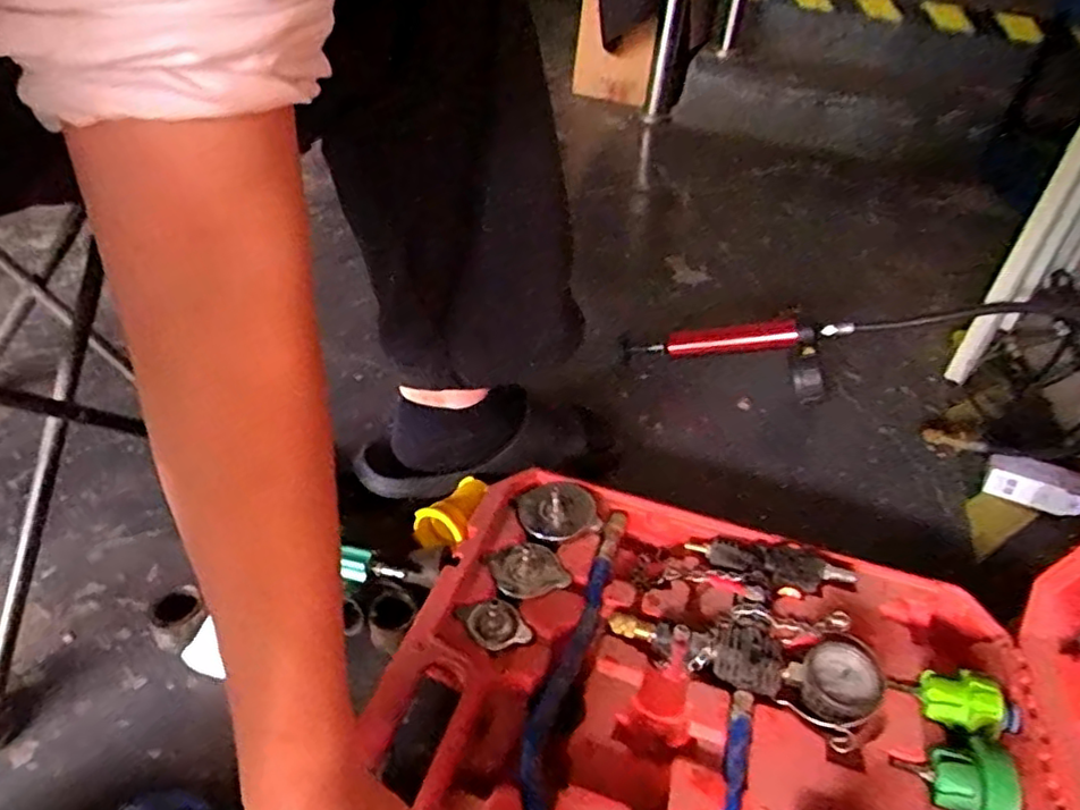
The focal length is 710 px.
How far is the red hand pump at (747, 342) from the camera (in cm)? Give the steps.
Opposite edges: (621, 345), (822, 367)
Actual span ≈ 25.4 cm
Apparent span = sqrt((822 - 621)^2 + (367 - 345)^2) = 202 px
Distance = focal length * actual span / apparent span = 710 * 25.4 / 202 = 89.3 cm
